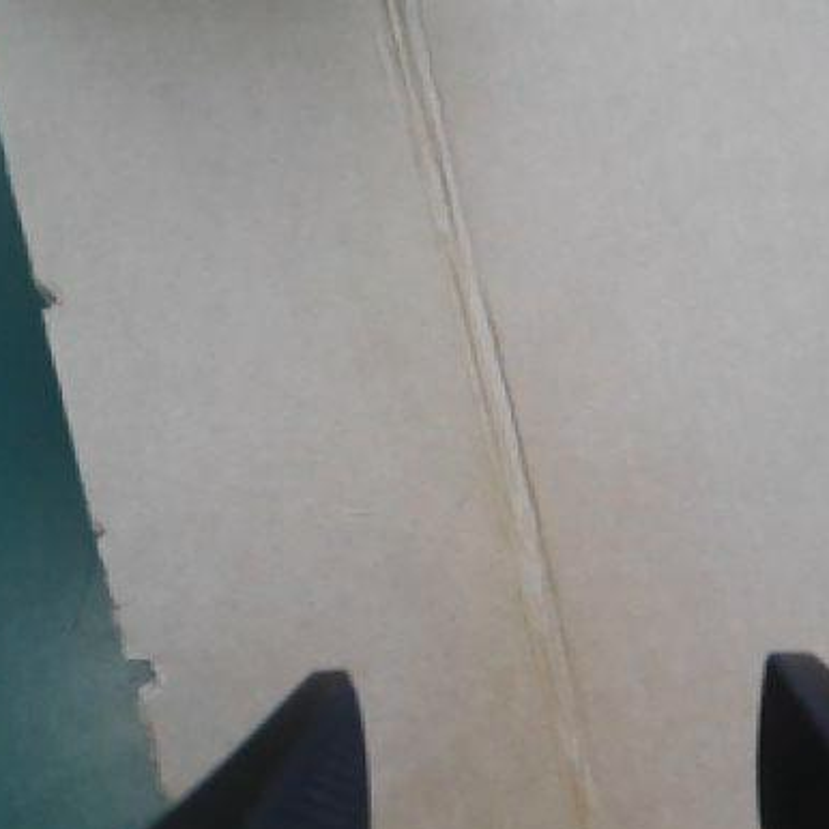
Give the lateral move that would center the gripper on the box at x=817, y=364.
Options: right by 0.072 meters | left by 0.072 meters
right by 0.072 meters

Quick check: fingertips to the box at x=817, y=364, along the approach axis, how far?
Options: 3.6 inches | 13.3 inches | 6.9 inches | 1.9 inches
6.9 inches

